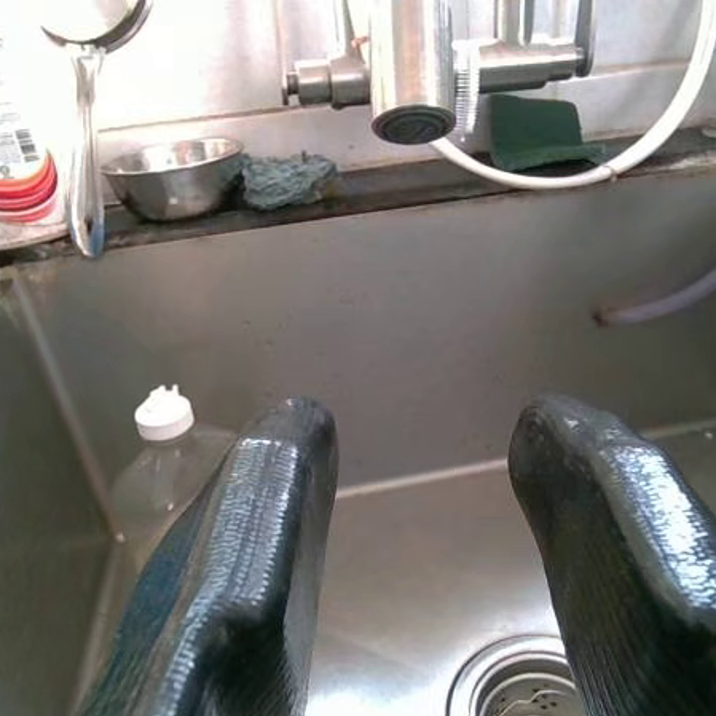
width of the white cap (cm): 2.9
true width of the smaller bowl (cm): 7.5
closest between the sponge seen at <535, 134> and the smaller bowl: smaller bowl
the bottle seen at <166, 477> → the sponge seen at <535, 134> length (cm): 32.2
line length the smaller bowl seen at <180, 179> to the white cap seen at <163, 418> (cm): 14.1
